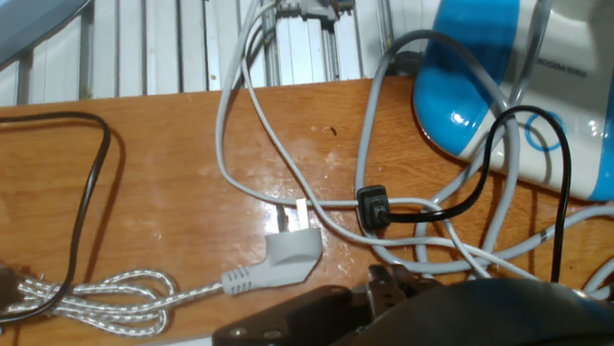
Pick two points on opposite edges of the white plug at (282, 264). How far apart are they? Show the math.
Real size ~ 3.0 cm
Endpoints: (265, 247), (300, 281)
Size in the image = sqrt((300 - 265)**2 + (281 - 247)**2) = 49 px
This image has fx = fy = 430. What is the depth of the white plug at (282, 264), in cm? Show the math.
Depth = focal length * real size / size in the image = 430 * 3.0 / 49 = 26.3 cm
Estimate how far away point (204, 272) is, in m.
0.292
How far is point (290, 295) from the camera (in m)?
0.289
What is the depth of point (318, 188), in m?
0.305
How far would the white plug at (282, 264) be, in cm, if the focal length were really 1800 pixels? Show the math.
Depth = focal length * real size / size in the image = 1800 * 3.0 / 49 = 110.2 cm
